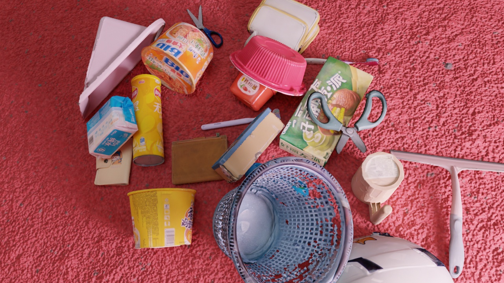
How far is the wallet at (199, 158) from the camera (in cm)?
81.9
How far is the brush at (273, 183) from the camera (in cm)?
75.7
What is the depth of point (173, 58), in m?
0.814
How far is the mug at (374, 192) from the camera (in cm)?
71.4
